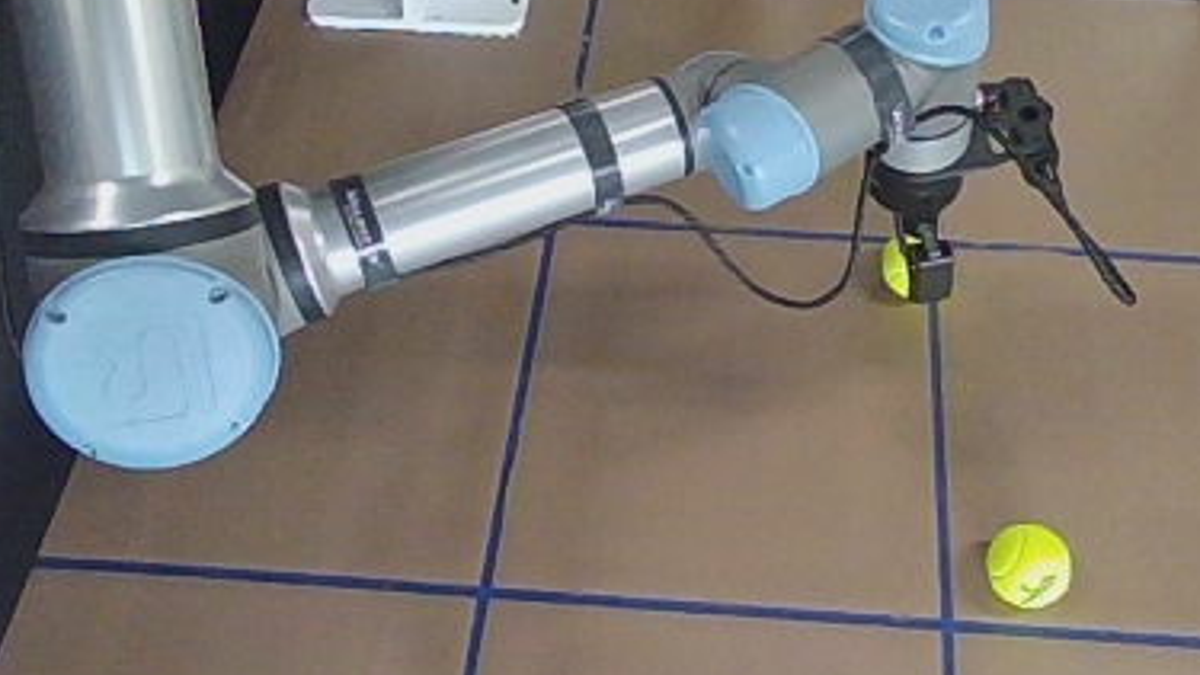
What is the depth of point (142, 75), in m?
0.587
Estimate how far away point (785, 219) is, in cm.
126.3
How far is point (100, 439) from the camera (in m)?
0.593
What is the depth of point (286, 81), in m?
1.361
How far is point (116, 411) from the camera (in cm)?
59.0
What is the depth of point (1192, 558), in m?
1.039
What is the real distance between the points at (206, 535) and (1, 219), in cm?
52.3
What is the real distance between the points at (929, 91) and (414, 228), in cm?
34.3
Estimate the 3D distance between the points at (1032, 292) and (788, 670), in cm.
46.0
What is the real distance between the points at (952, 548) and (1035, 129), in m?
0.401
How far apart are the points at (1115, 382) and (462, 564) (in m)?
0.637
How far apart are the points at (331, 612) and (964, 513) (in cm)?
56.0
